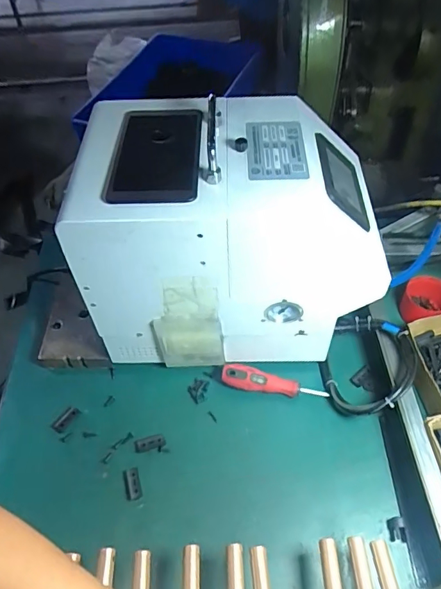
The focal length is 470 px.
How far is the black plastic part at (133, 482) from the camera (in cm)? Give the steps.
Opposite edges: (129, 468), (135, 500)
Physical span parallel to the image plane ≈ 4.0 cm
Span in the image = √((135 - 129)² + (500 - 468)²) = 33 px
Distance = focal length × physical span / span in the image = 470 × 4.0 / 33 = 57.0 cm
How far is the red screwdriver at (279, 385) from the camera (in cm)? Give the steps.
Opposite edges: (221, 373), (329, 394)
Physical span parallel to the image plane ≈ 14.7 cm
Span in the image = √((329 - 221)² + (394 - 373)²) = 110 px
Distance = focal length × physical span / span in the image = 470 × 14.7 / 110 = 62.8 cm
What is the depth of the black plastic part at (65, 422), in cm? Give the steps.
Opposite edges: (75, 407), (54, 431)
Physical span parallel to the image plane ≈ 4.2 cm
Span in the image = √((75 - 54)² + (431 - 407)²) = 32 px
Distance = focal length × physical span / span in the image = 470 × 4.2 / 32 = 61.7 cm
